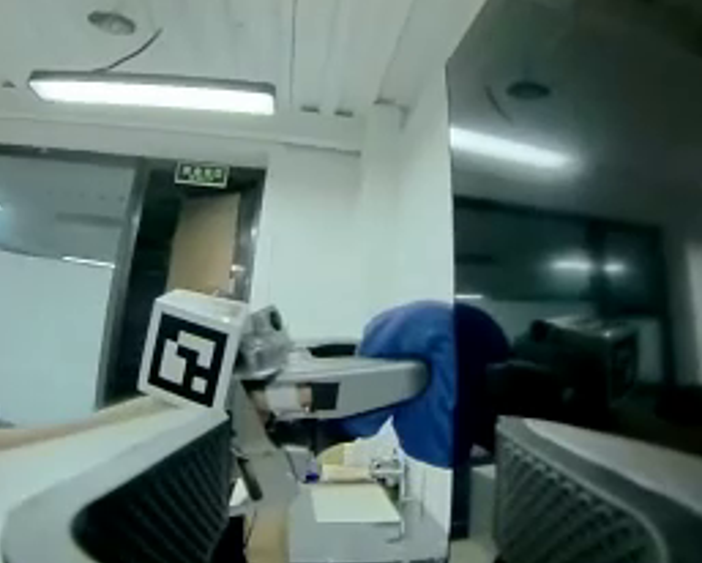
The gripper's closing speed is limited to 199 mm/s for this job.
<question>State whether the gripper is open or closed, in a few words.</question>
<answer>The gripper is open.</answer>
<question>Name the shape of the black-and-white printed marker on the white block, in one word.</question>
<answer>Square</answer>
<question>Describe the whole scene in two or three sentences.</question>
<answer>This is an indoor room with white walls, a lit ceiling lamp and a doorway with a green sign above it. A grey robot arm and a white block with a black-and-white marker are in the middle, near something blue and a cluttered work surface. A dark, glossy panel on the right reflects the room, and two ridged gripper fingers show at the bottom.</answer>
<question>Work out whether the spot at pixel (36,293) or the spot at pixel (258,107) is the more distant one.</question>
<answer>The spot at pixel (36,293) is more distant.</answer>
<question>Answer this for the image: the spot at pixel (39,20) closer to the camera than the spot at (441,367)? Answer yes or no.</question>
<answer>no</answer>
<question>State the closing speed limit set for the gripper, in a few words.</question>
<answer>199 mm/s</answer>
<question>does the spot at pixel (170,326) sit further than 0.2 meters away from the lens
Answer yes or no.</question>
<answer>yes</answer>
